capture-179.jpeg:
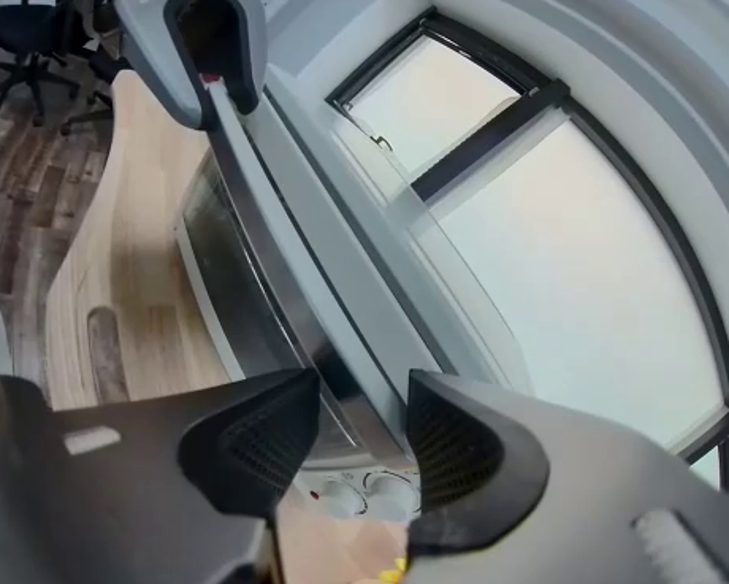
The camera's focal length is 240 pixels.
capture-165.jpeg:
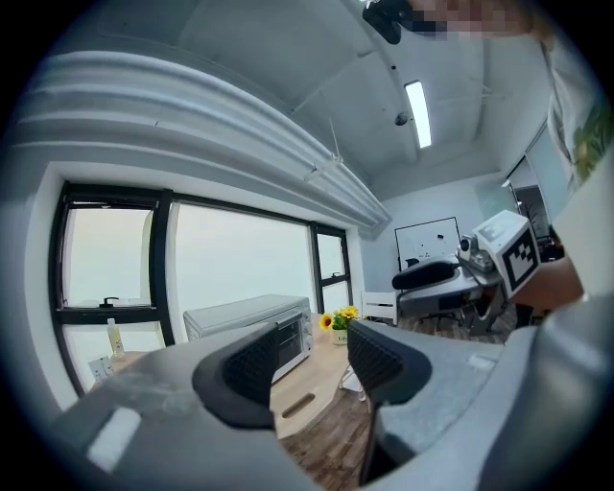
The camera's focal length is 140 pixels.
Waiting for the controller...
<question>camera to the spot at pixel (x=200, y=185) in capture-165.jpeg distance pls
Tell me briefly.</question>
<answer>85.2 cm, roughly.</answer>
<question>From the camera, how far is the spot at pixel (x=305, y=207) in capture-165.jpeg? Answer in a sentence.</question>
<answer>The camera is 152.8 cm from the spot at pixel (x=305, y=207) in capture-165.jpeg.</answer>
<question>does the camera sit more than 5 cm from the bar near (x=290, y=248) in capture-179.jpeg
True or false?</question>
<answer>true</answer>
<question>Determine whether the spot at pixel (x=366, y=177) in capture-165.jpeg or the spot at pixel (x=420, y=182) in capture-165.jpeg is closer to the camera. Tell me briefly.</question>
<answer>Should be the spot at pixel (x=420, y=182) in capture-165.jpeg.</answer>
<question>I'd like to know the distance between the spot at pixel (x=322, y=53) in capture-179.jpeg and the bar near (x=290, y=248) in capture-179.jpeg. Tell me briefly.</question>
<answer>Best guess: 147.2 cm.</answer>
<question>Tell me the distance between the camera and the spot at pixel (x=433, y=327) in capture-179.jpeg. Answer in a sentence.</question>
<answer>The spot at pixel (x=433, y=327) in capture-179.jpeg sits about 13.0 cm away.</answer>
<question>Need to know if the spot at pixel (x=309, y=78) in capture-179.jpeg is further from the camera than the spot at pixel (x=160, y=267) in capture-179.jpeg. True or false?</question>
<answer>true</answer>
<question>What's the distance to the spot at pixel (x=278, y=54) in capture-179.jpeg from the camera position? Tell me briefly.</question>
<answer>Roughly 102.4 cm from the viewpoint.</answer>
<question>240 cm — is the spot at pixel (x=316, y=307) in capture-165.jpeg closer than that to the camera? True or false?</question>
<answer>true</answer>
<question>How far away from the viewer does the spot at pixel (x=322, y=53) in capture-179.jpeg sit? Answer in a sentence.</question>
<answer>It's about 88.3 cm away.</answer>
